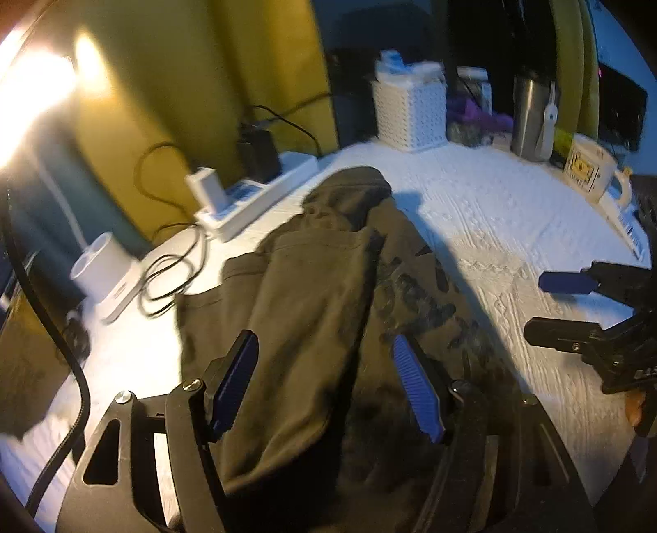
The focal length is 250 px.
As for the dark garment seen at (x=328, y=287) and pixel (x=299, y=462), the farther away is the dark garment seen at (x=328, y=287).
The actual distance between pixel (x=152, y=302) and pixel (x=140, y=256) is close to 12.1 centimetres.
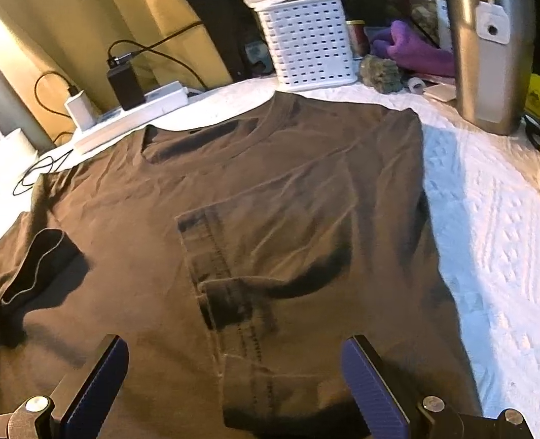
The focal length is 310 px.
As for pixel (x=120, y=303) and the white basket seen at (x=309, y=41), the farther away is the white basket seen at (x=309, y=41).
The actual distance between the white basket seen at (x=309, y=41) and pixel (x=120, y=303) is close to 32.7 centimetres.
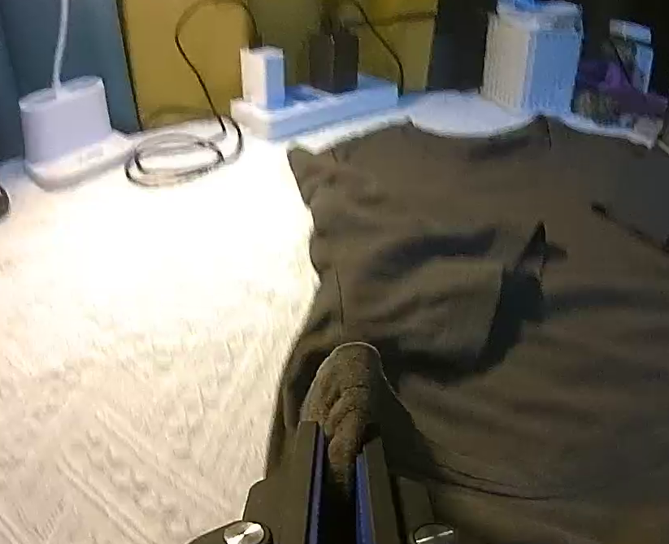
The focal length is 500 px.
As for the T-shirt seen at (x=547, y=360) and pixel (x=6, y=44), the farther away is pixel (x=6, y=44).
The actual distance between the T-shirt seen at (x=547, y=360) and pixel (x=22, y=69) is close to 51.4 centimetres.
